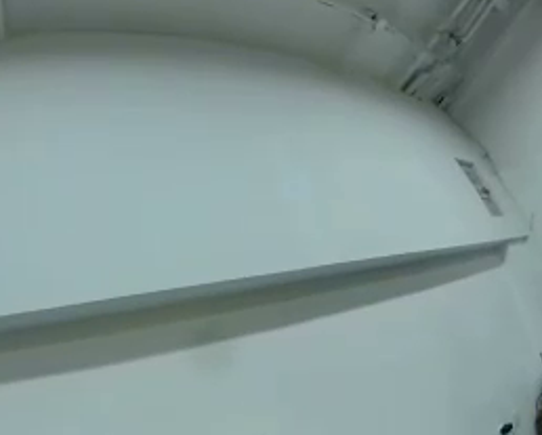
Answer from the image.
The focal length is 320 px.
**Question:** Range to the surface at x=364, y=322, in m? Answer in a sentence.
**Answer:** The range from the camera to the surface at x=364, y=322 is 1.358 m.

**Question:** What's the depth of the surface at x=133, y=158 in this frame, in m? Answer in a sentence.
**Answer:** The estimated depth of the surface at x=133, y=158 from the camera is 1.062 m.

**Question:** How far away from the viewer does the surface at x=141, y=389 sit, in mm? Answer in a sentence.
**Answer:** Relative to the camera, the surface at x=141, y=389 sits at a depth of 758 mm.

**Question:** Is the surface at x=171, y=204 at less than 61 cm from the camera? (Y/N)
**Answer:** N.

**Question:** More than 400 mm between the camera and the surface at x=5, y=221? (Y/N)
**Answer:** Y.

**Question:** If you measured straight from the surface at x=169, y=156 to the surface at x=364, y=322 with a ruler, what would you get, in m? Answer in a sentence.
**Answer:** Going straight from the surface at x=169, y=156 to the surface at x=364, y=322 covers 1.032 m.

